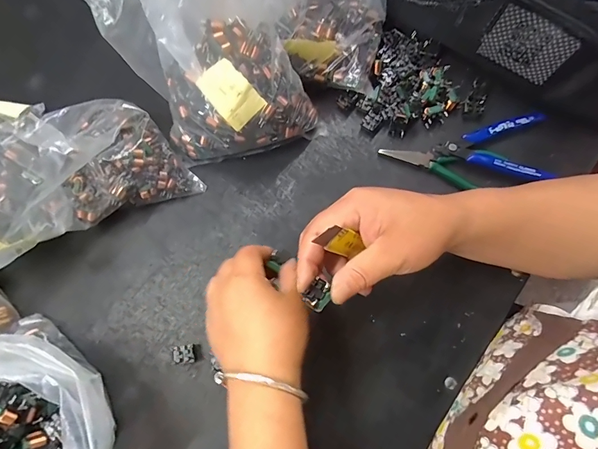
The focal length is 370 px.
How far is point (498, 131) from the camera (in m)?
0.367
